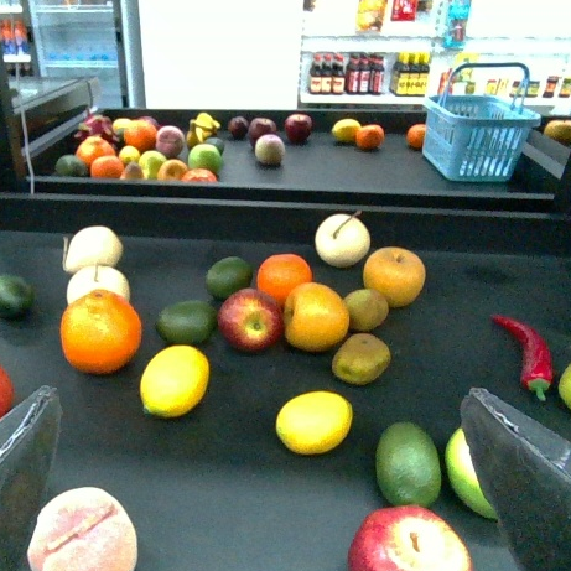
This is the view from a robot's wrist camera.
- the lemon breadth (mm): 81
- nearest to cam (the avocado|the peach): peach
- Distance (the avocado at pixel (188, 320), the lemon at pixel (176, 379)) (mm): 131
